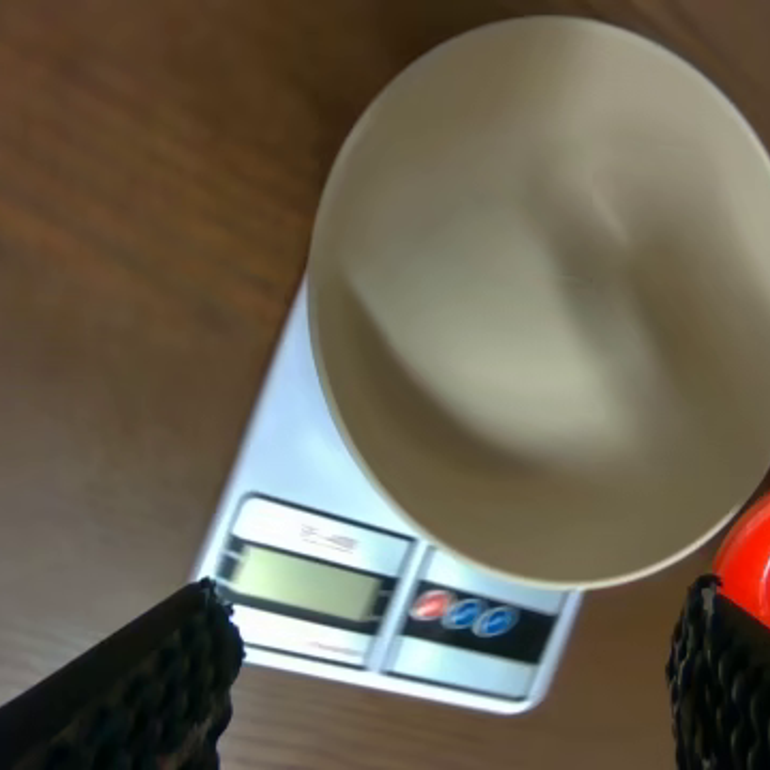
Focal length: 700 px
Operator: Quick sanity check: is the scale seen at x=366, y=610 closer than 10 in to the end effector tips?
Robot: yes
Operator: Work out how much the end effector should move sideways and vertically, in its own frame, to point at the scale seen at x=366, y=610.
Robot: left by 1.4 in, down by 4.8 in
